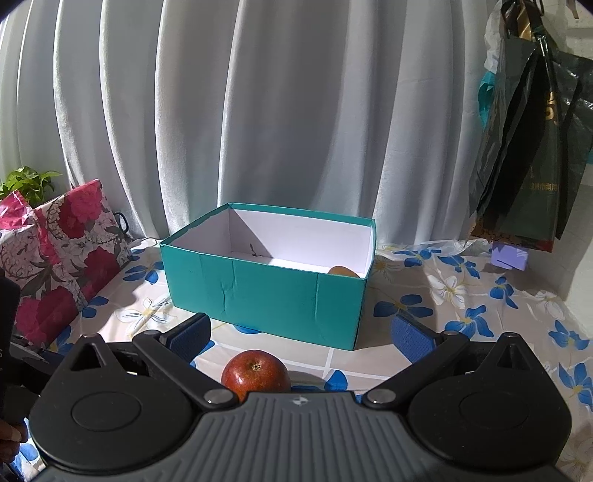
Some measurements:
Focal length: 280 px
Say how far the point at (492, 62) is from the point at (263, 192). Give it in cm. 56.2 cm
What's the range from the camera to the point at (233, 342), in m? 0.345 m
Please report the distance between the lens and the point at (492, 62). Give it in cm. 34.4 cm
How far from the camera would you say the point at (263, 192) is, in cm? 57.6 cm
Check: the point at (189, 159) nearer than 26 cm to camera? no
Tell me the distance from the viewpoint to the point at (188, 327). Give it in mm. 105 mm
